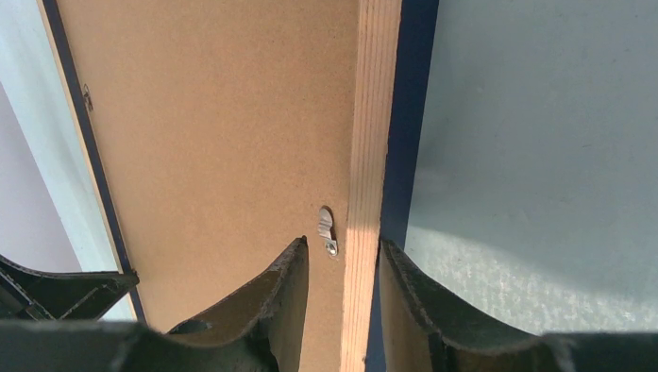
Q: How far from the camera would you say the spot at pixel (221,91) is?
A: 21.1 cm
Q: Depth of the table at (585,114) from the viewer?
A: 10.1 cm
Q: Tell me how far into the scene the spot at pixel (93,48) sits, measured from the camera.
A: 31.0 cm
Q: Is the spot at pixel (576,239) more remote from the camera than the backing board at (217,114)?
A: nope
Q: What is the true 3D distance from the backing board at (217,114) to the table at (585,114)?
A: 17.5 cm
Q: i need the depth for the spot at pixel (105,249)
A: 54.3 cm
